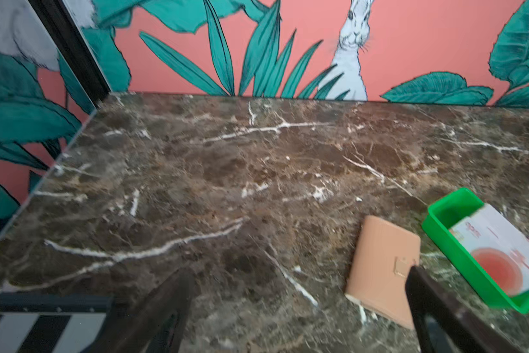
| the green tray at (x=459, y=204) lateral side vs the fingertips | right |
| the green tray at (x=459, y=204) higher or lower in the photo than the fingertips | higher |
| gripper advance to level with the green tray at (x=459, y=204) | 210 mm |
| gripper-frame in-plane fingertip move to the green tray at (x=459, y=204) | right 257 mm / down 131 mm |
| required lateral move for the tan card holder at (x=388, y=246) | right |
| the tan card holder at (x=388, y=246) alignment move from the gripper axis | right 116 mm / down 133 mm |
